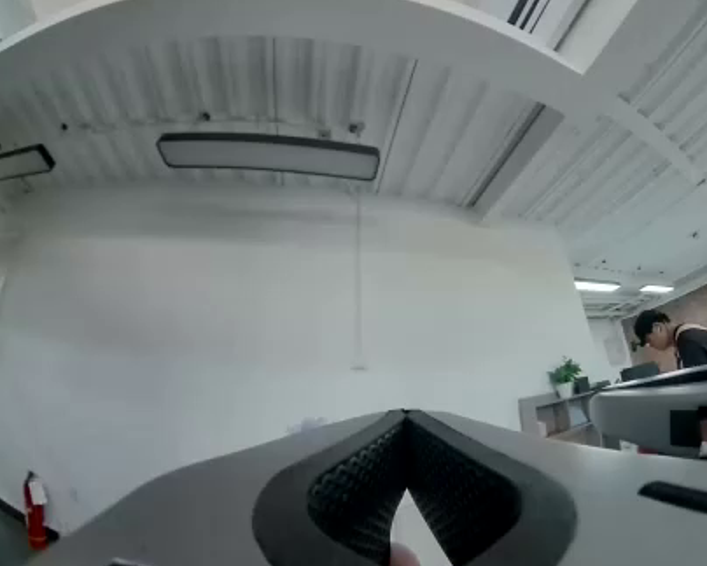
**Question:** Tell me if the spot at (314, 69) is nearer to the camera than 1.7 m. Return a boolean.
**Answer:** true

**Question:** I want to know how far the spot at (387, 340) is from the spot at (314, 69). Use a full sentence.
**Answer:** A string stretched from the spot at (387, 340) to the spot at (314, 69) would measure 1.55 m.

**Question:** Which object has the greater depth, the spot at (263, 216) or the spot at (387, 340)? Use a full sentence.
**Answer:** Between the spot at (387, 340) and the spot at (263, 216), the one that lies farther from the camera is the spot at (263, 216).

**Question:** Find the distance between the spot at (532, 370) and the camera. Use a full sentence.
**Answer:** Relative to the camera, the spot at (532, 370) sits at a depth of 1.52 m.

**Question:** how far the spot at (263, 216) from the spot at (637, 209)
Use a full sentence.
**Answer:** The direct distance between the spot at (263, 216) and the spot at (637, 209) works out to 3.57 m.

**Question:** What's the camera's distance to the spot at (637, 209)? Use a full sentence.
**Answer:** Measured from the camera, the spot at (637, 209) is 1.72 m away.

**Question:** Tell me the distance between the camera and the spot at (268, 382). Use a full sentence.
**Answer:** Relative to the camera, the spot at (268, 382) sits at a depth of 1.37 m.

